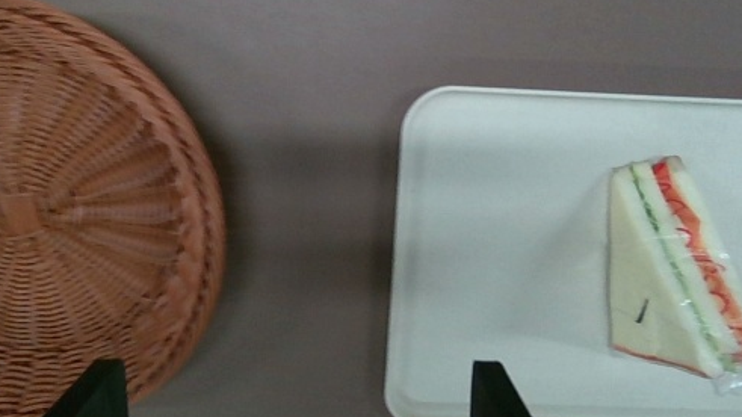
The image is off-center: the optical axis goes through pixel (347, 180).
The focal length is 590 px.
<question>Suppose the camera sits at the origin with axes x right, y down, z forward. Where, in inches, is the sandwich?</question>
<answer>(8.1, 2.4, 14.4)</answer>
